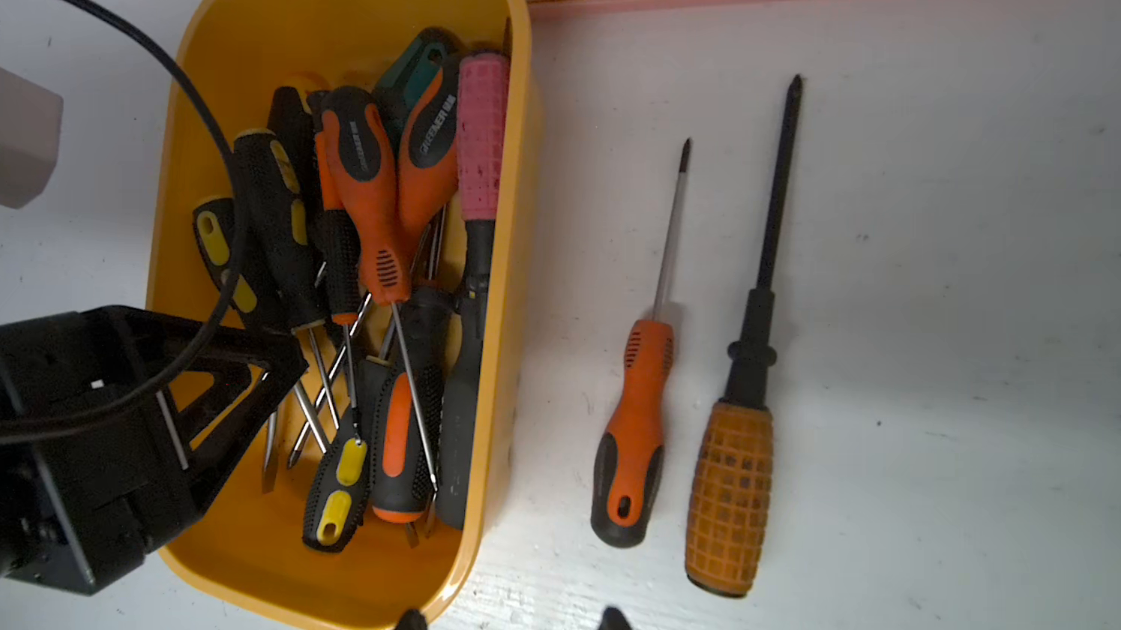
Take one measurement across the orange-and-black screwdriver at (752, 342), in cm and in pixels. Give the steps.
Actual size ~ 18.2 cm
Endpoints: (716, 593), (789, 87)
Size in pixels = sqrt((789 - 716)**2 + (593 - 87)**2) = 511 px
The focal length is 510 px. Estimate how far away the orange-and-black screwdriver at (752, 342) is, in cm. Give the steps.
Distance = focal length * actual size / size in pixels = 510 * 18.2 / 511 = 18.2 cm
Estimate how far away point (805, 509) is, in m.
0.193
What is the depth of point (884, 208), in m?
0.189
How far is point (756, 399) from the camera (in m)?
0.186
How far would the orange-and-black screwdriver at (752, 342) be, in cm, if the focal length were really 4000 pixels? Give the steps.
Distance = focal length * actual size / size in pixels = 4000 * 18.2 / 511 = 142.5 cm
